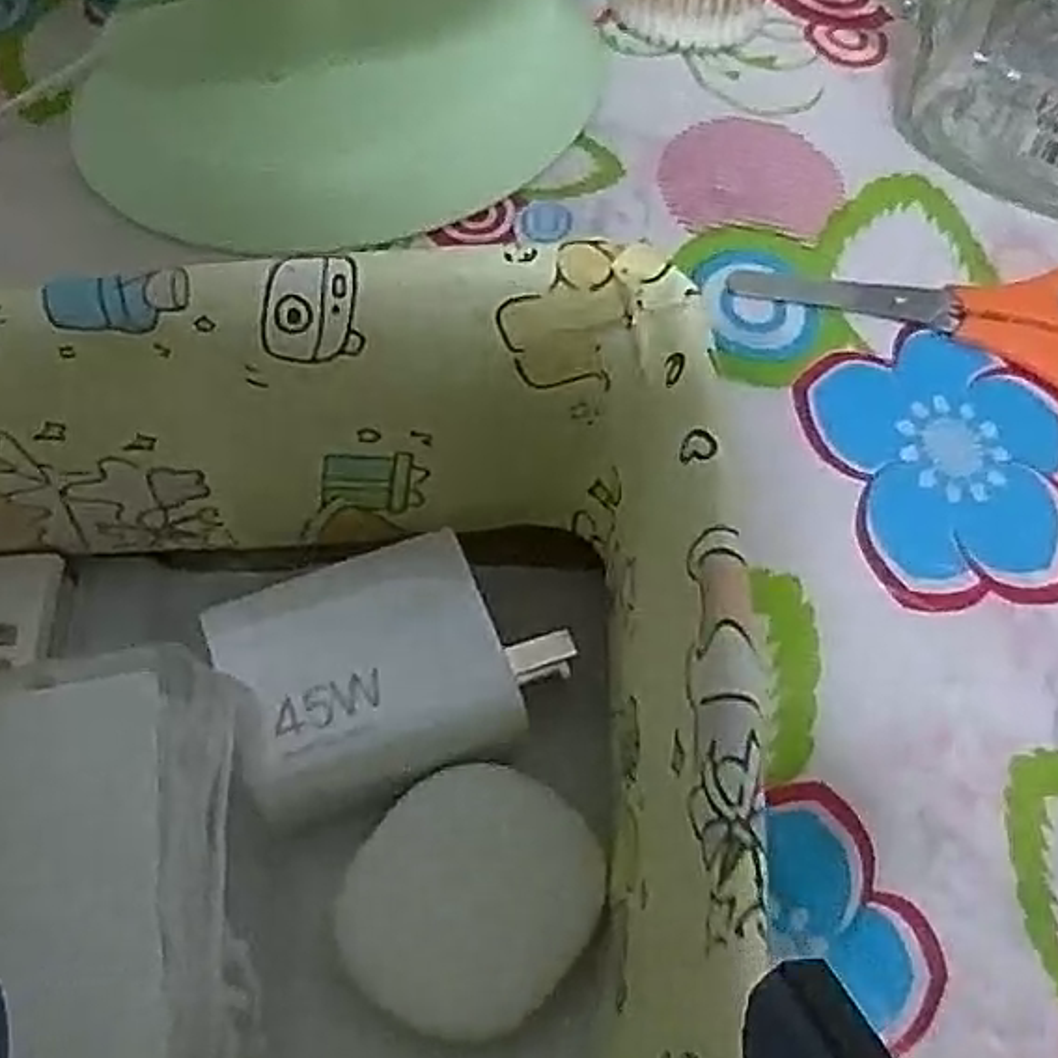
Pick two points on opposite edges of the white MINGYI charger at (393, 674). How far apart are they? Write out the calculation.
Physical span ≈ 4.6 cm
Endpoints: (353, 559), (428, 772)
Span in the image = √((428 − 353)² + (772 − 559)²) = 226 px
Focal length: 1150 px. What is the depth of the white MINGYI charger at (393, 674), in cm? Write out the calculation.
Distance = focal length × physical span ÷ span in the image = 1150 × 4.6 ÷ 226 = 23.4 cm
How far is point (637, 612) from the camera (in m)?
0.19
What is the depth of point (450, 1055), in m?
0.22
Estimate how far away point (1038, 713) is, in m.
0.24
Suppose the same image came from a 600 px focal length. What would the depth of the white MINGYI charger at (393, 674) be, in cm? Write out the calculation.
Distance = focal length × physical span ÷ span in the image = 600 × 4.6 ÷ 226 = 12.2 cm
